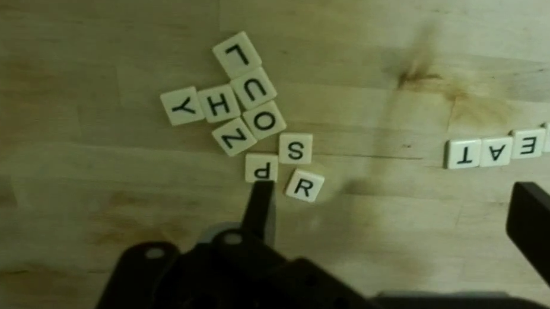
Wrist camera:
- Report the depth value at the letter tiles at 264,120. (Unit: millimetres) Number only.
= 237
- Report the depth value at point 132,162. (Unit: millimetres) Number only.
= 254
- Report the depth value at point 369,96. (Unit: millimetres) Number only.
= 234
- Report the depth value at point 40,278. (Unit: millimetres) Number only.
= 297
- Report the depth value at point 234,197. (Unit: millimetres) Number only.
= 266
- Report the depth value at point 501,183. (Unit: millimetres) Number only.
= 262
